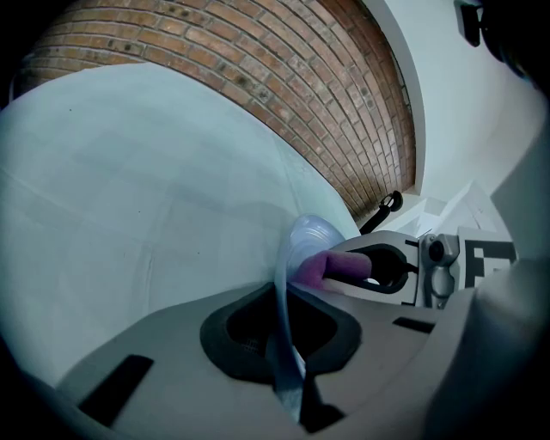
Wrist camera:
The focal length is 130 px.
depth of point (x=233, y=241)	12 cm.
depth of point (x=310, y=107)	44 cm.
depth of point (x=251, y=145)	26 cm.
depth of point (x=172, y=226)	8 cm.
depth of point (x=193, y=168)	13 cm.
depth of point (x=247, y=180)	18 cm.
